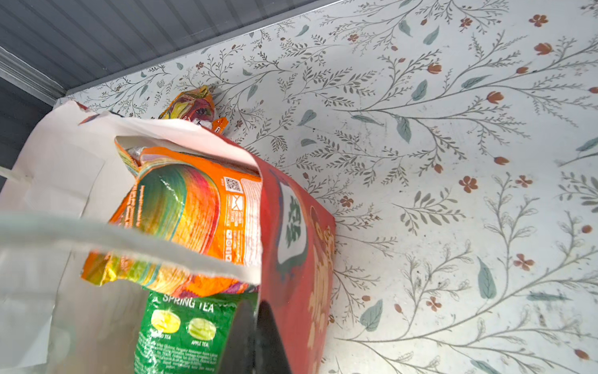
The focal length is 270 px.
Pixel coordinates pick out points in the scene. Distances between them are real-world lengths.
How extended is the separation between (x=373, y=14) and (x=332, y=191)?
27.9cm

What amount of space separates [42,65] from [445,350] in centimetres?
97.0

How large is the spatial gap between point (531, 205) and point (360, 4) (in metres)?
0.351

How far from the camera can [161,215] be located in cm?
13.3

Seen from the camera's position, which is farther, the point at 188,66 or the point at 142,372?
the point at 188,66

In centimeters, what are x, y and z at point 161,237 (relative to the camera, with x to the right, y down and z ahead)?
(-7.1, 2.4, 13.3)

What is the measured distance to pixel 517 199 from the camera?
1.033 feet

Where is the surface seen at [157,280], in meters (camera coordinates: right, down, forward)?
(-0.075, 0.046, 0.136)

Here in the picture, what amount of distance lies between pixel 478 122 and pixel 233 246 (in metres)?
0.327

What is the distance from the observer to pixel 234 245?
0.148m

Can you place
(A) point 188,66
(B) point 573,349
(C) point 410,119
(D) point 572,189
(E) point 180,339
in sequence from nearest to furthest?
(E) point 180,339 < (B) point 573,349 < (D) point 572,189 < (C) point 410,119 < (A) point 188,66

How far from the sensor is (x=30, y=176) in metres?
0.149

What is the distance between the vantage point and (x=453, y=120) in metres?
0.353

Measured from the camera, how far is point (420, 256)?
32.1 cm

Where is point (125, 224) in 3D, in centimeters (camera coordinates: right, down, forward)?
(-8.8, 1.8, 12.6)

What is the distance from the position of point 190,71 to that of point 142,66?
0.163 meters

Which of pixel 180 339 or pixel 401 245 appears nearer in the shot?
pixel 180 339

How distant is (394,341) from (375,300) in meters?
0.037

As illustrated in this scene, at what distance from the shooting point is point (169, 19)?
510mm

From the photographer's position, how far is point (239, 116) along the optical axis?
0.447 metres

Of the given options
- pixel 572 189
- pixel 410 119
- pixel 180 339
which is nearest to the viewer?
pixel 180 339

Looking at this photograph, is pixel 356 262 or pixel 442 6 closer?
pixel 356 262

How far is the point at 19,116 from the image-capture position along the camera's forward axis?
590mm
